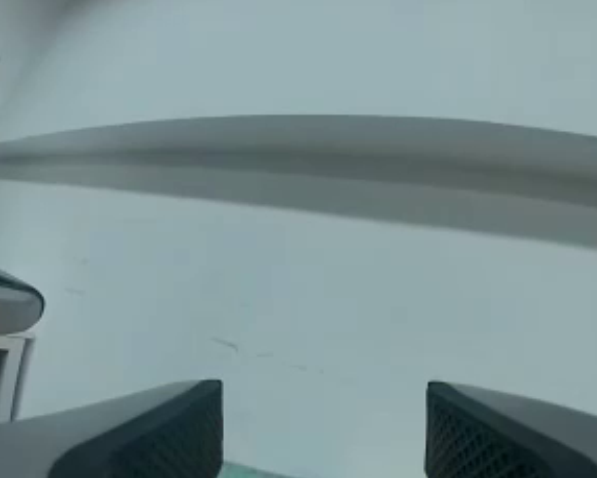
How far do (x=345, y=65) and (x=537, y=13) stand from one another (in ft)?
1.890

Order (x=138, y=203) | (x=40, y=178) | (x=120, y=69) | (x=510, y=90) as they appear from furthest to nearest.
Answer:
1. (x=40, y=178)
2. (x=120, y=69)
3. (x=138, y=203)
4. (x=510, y=90)

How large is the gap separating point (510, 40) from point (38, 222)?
1.827 metres

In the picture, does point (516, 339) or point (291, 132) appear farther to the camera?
point (291, 132)

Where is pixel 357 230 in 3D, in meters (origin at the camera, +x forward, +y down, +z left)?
(0.696, -0.018, -0.133)

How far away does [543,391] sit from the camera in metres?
0.467

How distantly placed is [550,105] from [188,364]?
3.304 ft

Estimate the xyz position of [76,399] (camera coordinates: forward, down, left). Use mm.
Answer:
(815, 493, 683)

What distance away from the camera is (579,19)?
0.562 meters

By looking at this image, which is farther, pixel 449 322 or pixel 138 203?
pixel 138 203

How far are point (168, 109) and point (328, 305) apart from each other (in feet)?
2.394

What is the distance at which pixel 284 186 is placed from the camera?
0.799 m

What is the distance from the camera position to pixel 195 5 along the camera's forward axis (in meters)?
1.115

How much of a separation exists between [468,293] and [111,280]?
3.183 ft

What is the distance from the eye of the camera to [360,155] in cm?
74.2

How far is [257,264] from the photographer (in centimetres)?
74.8

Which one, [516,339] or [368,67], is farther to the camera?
[368,67]

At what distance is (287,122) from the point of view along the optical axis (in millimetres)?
721

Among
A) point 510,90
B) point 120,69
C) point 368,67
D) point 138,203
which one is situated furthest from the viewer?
point 120,69

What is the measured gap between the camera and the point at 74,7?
1.970 meters

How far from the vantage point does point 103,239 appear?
980 millimetres

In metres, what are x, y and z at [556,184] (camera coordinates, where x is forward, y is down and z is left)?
(0.563, -0.116, -0.566)

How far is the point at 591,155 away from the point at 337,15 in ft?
2.504
